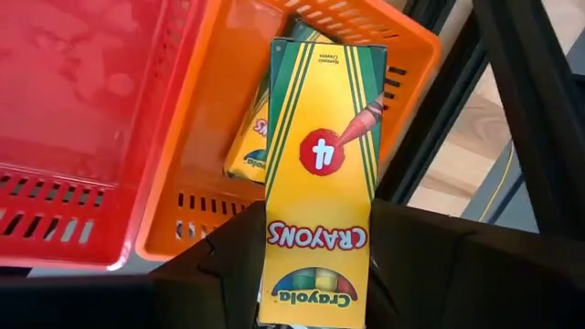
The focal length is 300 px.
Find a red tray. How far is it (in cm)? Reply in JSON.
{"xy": [96, 53], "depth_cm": 15.1}
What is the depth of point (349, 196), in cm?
9.3
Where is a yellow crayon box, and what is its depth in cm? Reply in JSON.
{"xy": [325, 109], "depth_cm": 9.1}
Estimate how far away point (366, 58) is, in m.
0.090
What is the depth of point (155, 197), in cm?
13.4
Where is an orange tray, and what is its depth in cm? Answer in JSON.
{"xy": [197, 197], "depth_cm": 19.5}
